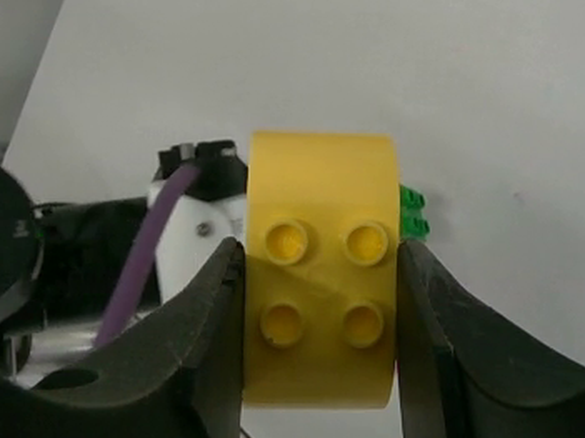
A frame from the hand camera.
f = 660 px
1. Give the 3D distance separating the spot at pixel <550, 25> and the yellow lego located at <319, 287>. Reply in plain English.
distance from the spot at pixel <550, 25> to the yellow lego located at <319, 287> is roughly 326 millimetres
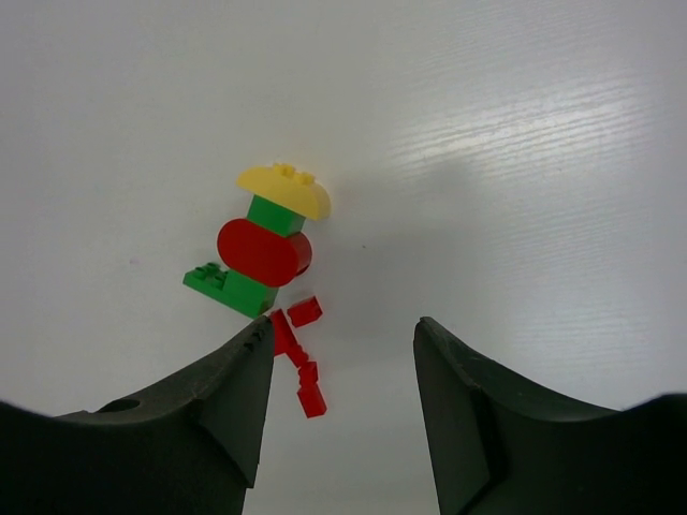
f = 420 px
2. Give the 3D distance separating the spot at pixel <432, 313> and the spot at pixel <195, 436>. Reply in plain English.
distance from the spot at pixel <432, 313> to the spot at pixel <195, 436> is roughly 251 millimetres
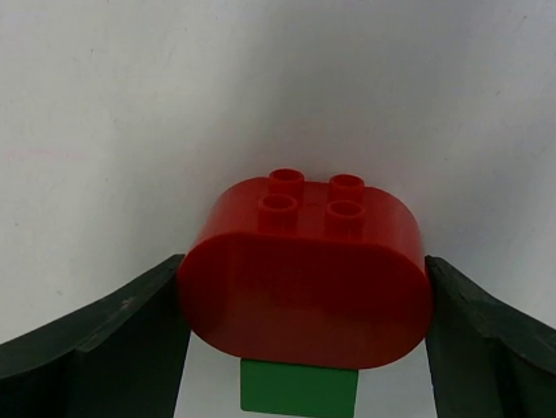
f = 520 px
3. Give the 3D distance separating the spot at pixel <60, 73> and the green lego located at <299, 389>. Reply in plain English.
distance from the spot at pixel <60, 73> to the green lego located at <299, 389> is roughly 104 millimetres
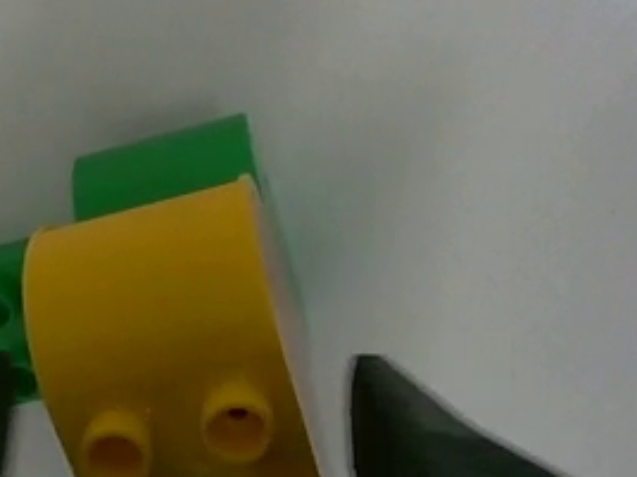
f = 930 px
4. Give the 3D distance separating the green lego located at <160, 174> and the spot at pixel <248, 238>. Reply in plain English.
distance from the green lego located at <160, 174> to the spot at pixel <248, 238> is roughly 40 millimetres
